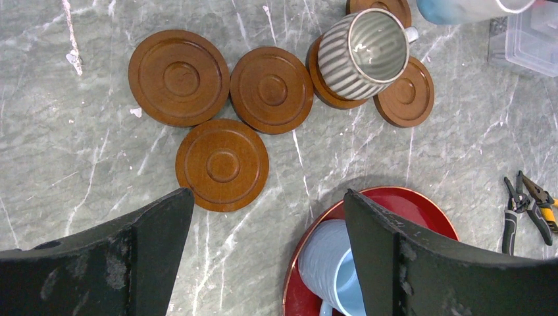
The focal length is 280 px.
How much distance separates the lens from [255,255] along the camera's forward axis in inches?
13.91

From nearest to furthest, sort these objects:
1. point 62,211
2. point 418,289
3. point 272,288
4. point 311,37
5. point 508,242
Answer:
1. point 418,289
2. point 62,211
3. point 272,288
4. point 311,37
5. point 508,242

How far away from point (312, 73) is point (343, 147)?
110 millimetres

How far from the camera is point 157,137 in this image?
320mm

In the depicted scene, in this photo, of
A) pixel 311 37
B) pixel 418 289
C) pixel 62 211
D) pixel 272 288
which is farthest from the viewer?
pixel 311 37

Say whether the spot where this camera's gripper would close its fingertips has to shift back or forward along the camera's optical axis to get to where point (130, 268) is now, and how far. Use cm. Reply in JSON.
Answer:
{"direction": "back", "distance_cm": 6.1}

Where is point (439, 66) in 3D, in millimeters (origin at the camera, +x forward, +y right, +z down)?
(462, 265, -152)

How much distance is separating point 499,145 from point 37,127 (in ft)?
2.223

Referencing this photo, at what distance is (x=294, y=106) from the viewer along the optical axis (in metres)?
0.365

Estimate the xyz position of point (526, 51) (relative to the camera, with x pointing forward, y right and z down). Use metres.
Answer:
(0.473, 0.418, -0.183)

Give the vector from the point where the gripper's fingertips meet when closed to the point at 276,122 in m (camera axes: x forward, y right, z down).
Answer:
(0.207, 0.004, -0.064)

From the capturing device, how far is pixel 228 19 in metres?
0.349

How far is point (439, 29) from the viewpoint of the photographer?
46.4cm

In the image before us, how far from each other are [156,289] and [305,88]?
310 mm

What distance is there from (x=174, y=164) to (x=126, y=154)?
52mm

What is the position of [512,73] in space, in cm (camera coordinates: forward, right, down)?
(52.2, 43.6, -16.1)

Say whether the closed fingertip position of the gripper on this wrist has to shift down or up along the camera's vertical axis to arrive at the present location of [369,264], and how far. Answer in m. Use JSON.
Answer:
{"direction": "down", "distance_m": 0.022}

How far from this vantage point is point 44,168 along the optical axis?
0.931 feet

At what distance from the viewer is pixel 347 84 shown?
32.9 cm

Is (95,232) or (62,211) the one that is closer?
(95,232)

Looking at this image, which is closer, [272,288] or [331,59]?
[331,59]

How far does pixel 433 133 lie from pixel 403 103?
7.9 centimetres

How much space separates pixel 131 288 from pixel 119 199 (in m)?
0.250

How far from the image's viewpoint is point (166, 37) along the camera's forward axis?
31.4 cm

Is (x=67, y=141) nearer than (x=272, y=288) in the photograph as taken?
Yes

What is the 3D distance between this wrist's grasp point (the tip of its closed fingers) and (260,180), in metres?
0.198

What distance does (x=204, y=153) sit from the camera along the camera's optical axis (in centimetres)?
32.8
